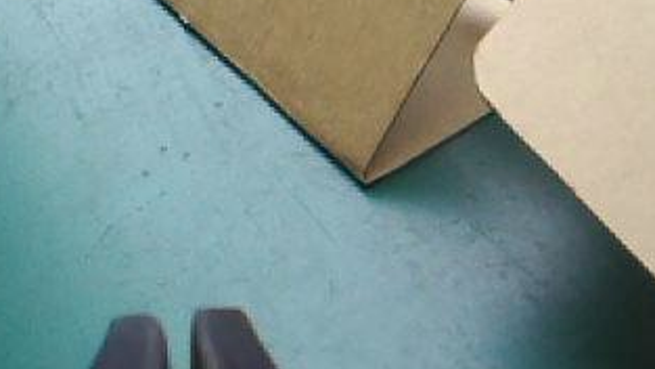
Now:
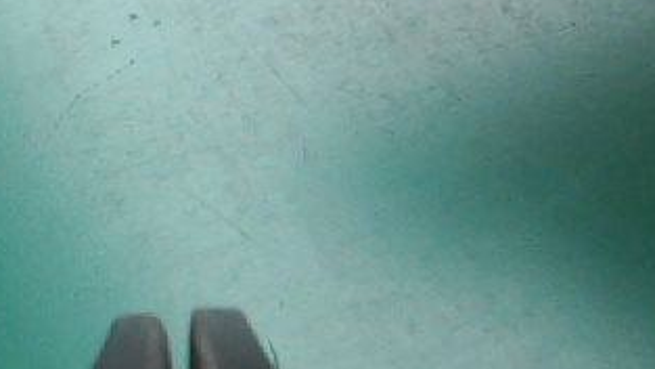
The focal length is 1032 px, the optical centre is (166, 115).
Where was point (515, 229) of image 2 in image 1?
[543, 366]
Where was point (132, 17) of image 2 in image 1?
[163, 150]
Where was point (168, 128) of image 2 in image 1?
[198, 260]
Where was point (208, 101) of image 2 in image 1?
[237, 233]
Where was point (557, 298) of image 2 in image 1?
out of view
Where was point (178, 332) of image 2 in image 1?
on the gripper
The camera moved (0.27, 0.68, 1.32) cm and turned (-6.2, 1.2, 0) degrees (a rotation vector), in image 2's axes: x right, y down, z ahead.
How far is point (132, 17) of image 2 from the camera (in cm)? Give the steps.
Same point in image 1: (163, 150)
Lens distortion: small
Corrected for the turn = (163, 150) rotated by (6.2, -1.2, 0) degrees = (141, 38)
Shift in y = 38 − 17 = 21 px
Pixels from centre = 38 − 115 = -77 px
Depth = (focal length × move down − pixels from centre × move ahead) / shift = (1032 × 0.68 − (-77) × 1.32) / 21 = (701.76 − (-101.64)) / 21 = 803.4 / 21 = 38.3 cm
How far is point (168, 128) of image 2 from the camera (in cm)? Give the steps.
Same point in image 1: (198, 260)
Lens distortion: small
Corrected for the turn = (198, 260) rotated by (6.2, -1.2, 0) degrees = (176, 147)
Shift in y = 147 − 128 = 19 px
Pixels from centre = 147 − 115 = 32 px
Depth = (focal length × move down − pixels from centre × move ahead) / shift = (1032 × 0.68 − 32 × 1.32) / 19 = (701.76 − 42.24) / 19 = 659.52 / 19 = 34.7 cm
